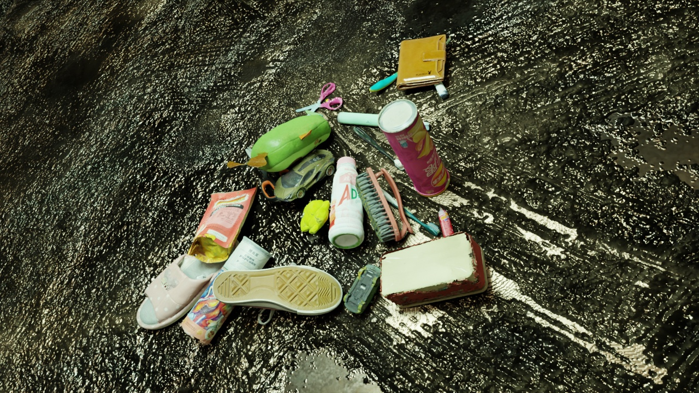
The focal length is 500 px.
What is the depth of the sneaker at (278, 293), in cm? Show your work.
Edges: (214, 280), (343, 295)
Physical size across the line of sight ≈ 24.4 cm
Size in the image = √((343 − 214)² + (295 − 280)²) = 130 px
Depth = focal length × physical size ÷ size in the image = 500 × 24.4 ÷ 130 = 93.8 cm
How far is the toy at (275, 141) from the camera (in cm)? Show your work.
Edges: (231, 168), (311, 112)
Physical size across the line of sight ≈ 21.3 cm
Size in the image = √((311 − 231)² + (168 − 112)²) = 98 px
Depth = focal length × physical size ÷ size in the image = 500 × 21.3 ÷ 98 = 108.7 cm
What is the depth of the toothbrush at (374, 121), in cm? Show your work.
Edges: (337, 117), (430, 124)
Physical size across the line of sight ≈ 20.3 cm
Size in the image = √((430 − 337)² + (124 − 117)²) = 93 px
Depth = focal length × physical size ÷ size in the image = 500 × 20.3 ÷ 93 = 109.1 cm
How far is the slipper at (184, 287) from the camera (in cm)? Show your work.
Edges: (199, 260), (142, 328)
Physical size across the line of sight ≈ 19.0 cm
Size in the image = √((199 − 142)² + (328 − 260)²) = 89 px
Depth = focal length × physical size ÷ size in the image = 500 × 19.0 ÷ 89 = 106.7 cm
